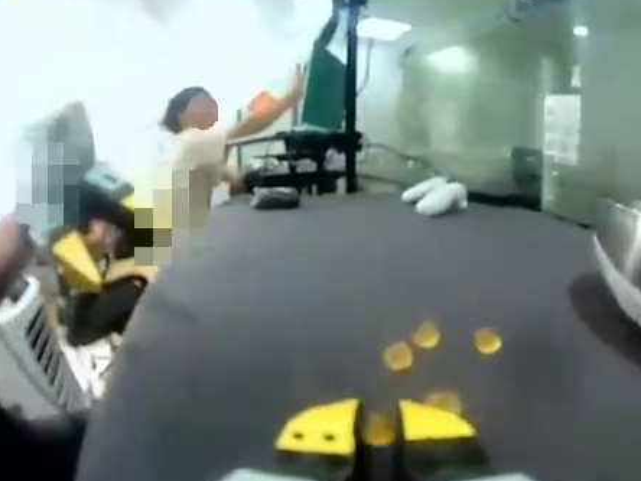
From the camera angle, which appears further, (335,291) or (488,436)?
(335,291)

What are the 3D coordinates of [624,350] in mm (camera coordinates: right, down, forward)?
(194, 70, 112)

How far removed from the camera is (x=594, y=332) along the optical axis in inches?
5.45

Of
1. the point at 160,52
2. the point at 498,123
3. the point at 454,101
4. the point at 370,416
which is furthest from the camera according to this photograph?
the point at 160,52

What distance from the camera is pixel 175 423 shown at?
11.4 cm

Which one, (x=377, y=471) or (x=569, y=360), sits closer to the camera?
(x=377, y=471)

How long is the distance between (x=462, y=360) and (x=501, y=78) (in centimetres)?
78.3

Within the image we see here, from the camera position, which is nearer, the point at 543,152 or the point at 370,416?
the point at 370,416

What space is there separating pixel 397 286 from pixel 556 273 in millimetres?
173

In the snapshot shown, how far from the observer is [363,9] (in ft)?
2.564

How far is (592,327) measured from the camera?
0.145 metres

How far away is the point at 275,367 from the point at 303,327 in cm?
4.3

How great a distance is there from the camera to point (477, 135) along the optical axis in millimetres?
762

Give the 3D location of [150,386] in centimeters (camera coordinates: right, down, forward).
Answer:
(-10.1, 7.8, 13.9)

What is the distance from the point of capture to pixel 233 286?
0.857ft

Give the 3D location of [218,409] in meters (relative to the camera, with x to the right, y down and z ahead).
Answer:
(-0.053, 0.079, 0.125)

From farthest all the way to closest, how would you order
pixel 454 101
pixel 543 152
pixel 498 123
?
pixel 454 101 → pixel 498 123 → pixel 543 152

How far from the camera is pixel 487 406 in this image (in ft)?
0.356

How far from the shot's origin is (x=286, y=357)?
0.163 meters

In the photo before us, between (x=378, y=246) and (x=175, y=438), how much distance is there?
0.289 meters

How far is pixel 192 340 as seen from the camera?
0.603 ft

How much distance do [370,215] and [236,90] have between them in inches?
144.90

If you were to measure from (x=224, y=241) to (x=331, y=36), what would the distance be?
0.650 metres
